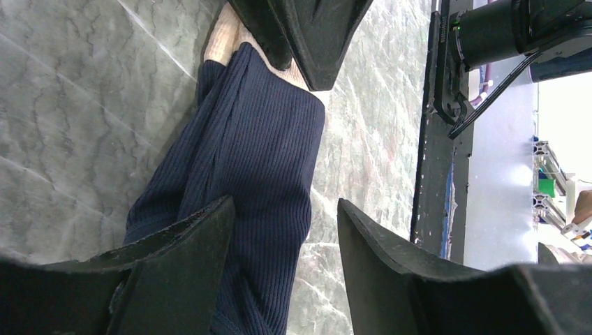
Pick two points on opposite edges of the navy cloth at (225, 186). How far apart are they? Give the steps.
Physical size: about 7.9 cm
Opposite edges: (155, 171), (310, 206)
Apparent size = sqrt((310 - 155)^2 + (206 - 171)^2) = 159 px
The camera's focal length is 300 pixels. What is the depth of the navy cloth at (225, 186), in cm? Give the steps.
Depth = focal length * physical size / apparent size = 300 * 7.9 / 159 = 14.9 cm
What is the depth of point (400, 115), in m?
0.28
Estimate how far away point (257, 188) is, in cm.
15.1
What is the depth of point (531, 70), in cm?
65.6
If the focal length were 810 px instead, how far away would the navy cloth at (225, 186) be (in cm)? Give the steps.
Depth = focal length * physical size / apparent size = 810 * 7.9 / 159 = 40.2 cm
